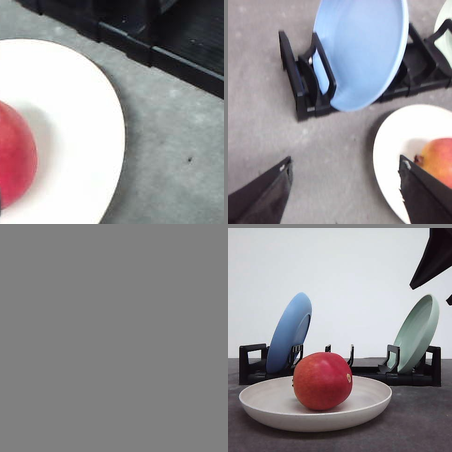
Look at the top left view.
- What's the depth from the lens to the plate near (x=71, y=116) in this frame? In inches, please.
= 13.1
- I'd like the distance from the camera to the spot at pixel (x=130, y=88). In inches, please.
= 13.2
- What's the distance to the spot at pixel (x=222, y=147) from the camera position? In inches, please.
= 11.5
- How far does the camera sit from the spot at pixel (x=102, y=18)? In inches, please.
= 13.8
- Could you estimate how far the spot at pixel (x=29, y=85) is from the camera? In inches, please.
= 14.0
